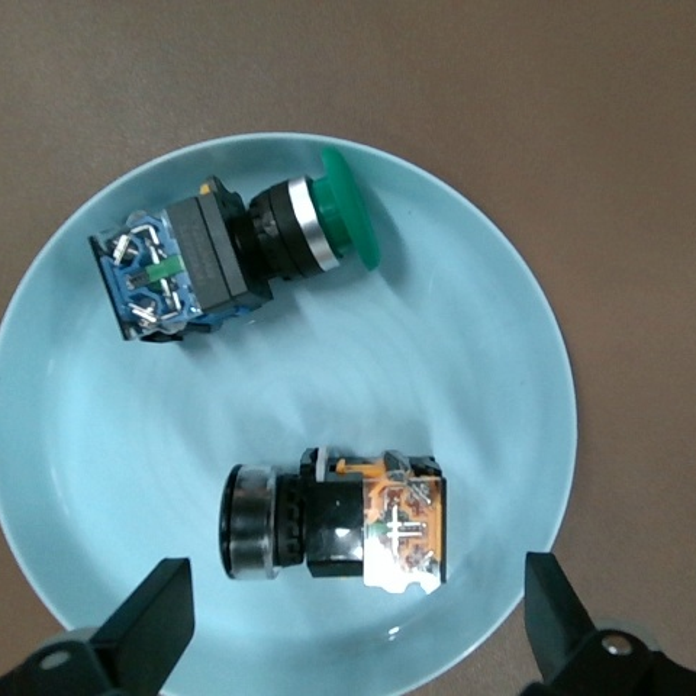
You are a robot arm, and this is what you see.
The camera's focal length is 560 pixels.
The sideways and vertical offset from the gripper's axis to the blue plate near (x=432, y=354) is 2 cm to the right and 6 cm up.
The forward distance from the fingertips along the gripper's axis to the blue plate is 3 cm.
